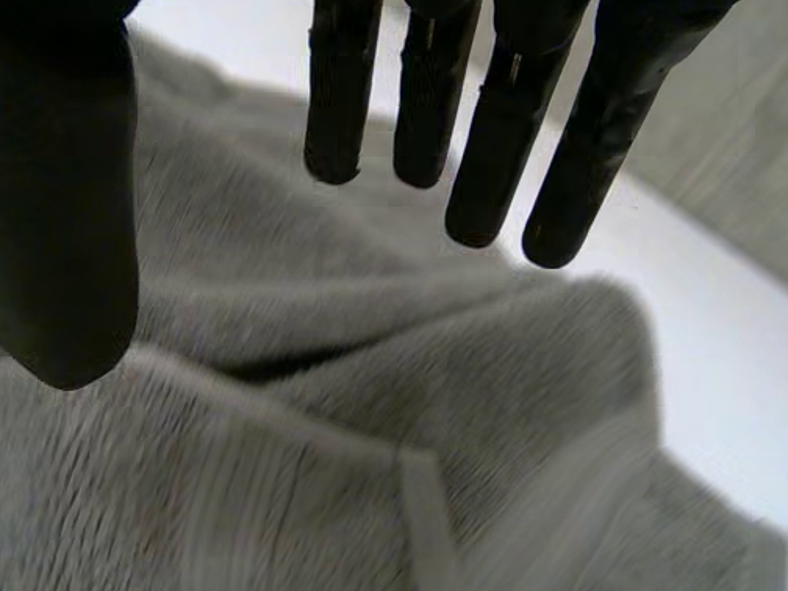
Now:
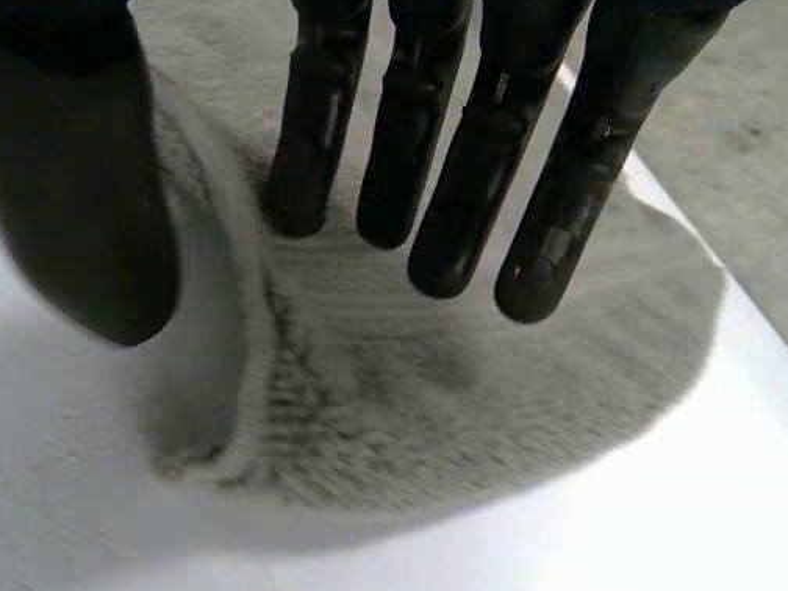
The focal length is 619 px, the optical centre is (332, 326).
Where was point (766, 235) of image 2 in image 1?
out of view
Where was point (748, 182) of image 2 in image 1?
out of view
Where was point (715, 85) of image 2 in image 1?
out of view
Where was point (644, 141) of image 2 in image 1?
out of view
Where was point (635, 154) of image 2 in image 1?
out of view
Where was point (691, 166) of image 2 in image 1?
out of view
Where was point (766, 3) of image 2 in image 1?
out of view
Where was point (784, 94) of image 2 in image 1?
out of view
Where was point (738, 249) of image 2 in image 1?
out of view
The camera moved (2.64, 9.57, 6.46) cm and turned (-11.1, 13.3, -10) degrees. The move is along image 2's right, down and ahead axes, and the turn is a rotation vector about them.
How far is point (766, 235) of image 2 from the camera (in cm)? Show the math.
Match in image 1: out of view, so can't triangulate
Depth by eye ≈ 50.7 cm
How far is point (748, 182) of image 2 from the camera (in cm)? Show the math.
Match in image 1: out of view, so can't triangulate
Depth by eye ≈ 50.8 cm
